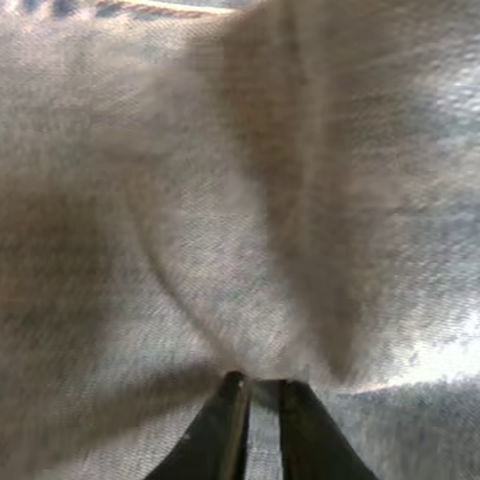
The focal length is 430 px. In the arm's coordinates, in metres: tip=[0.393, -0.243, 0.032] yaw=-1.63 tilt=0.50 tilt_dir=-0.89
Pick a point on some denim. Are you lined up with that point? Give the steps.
Denim: at (339, 194)
Spot straight below the gripper: (247, 374)
Error right in the picture ≈ 0.025 m
Error up in the picture ≈ 0.044 m
Picture right, in the arm's axes = (cos(yaw), sin(yaw)) = (cos(-1.63), sin(-1.63)) = (-0.059, -0.998)
Picture up, in the arm's axes = (-sin(yaw), cos(yaw)) = (0.998, -0.059)
Move = error right × picture right + error up × picture up = 0.025 × (-0.059, -0.998) + 0.044 × (0.998, -0.059) = (0.042, -0.028) m
New position = tip + move = (0.393, -0.243) + (0.042, -0.028) = (0.435, -0.271) m
Distance to move = √(0.042² + (-0.028)²) = 0.050 m
Lined up (within 0.02 m)? 0.050 ≥ 0.02, so no
